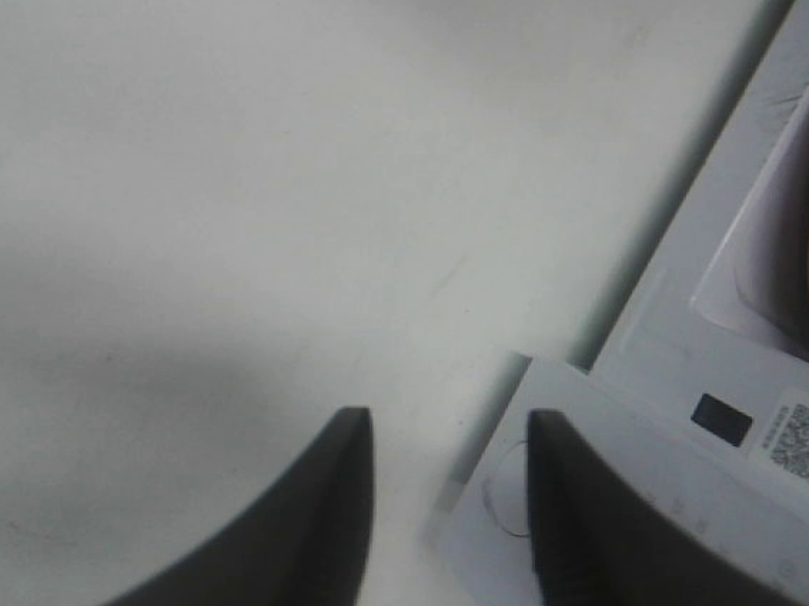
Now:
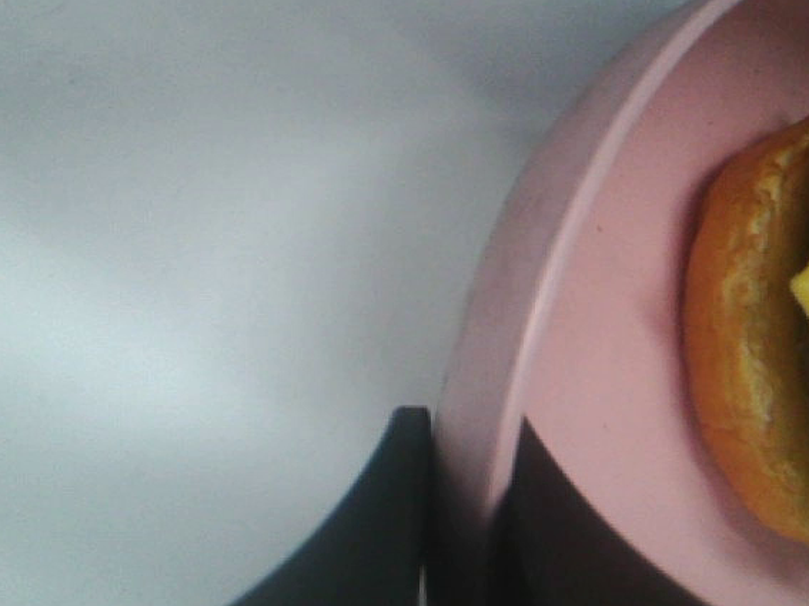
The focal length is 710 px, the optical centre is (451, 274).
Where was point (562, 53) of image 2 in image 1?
out of view
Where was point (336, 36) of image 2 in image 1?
out of view
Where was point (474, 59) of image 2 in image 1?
out of view
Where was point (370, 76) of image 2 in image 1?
out of view
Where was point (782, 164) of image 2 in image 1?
out of view
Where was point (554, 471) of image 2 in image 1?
on the gripper
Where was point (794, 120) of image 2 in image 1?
out of view
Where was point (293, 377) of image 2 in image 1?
[509, 73]
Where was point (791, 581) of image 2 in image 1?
out of view
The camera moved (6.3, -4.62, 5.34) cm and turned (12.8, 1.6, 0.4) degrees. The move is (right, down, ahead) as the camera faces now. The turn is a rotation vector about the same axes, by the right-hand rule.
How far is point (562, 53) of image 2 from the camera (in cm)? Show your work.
Same point in image 1: out of view, so can't triangulate
Depth by eye ≈ 26.3 cm
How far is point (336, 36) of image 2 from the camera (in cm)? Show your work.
Same point in image 1: out of view, so can't triangulate
Depth by eye ≈ 21.8 cm
